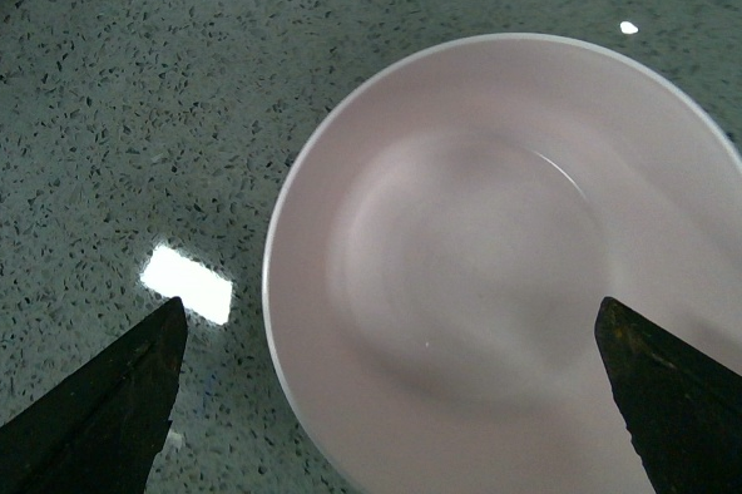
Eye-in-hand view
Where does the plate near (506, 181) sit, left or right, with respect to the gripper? right
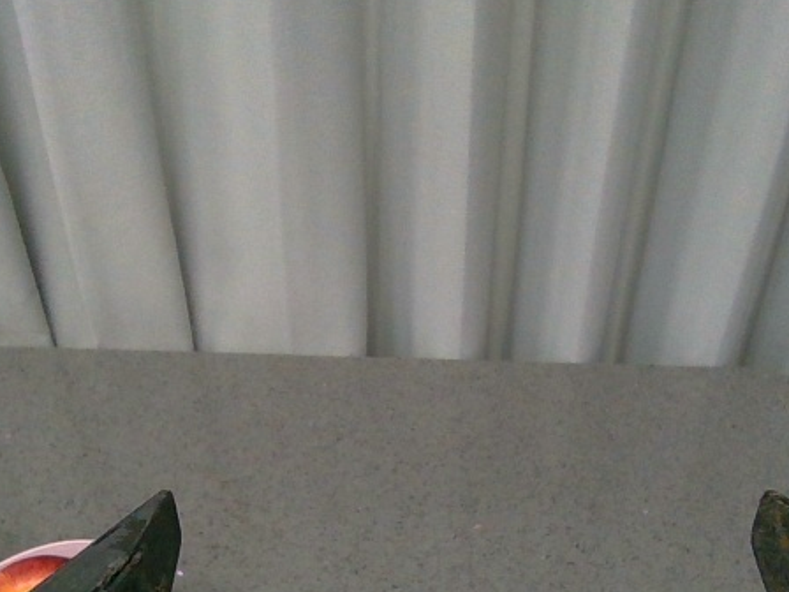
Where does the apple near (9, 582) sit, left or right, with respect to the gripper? left
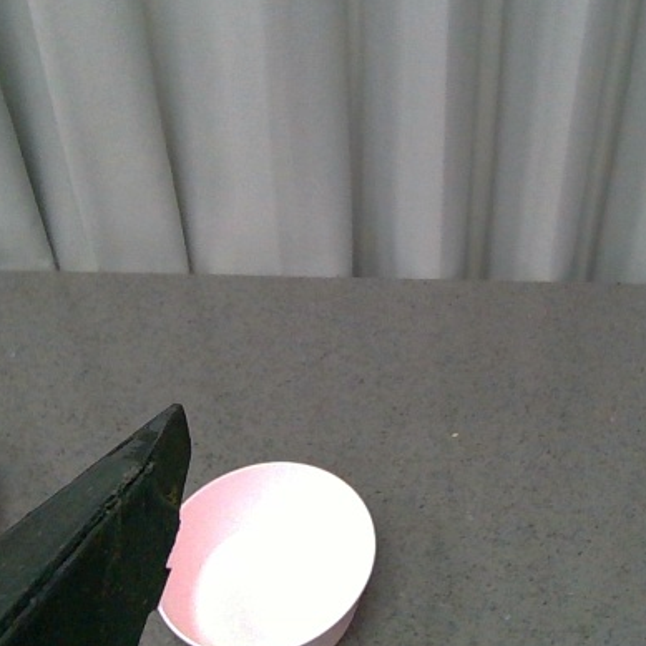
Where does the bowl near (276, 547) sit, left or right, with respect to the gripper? left
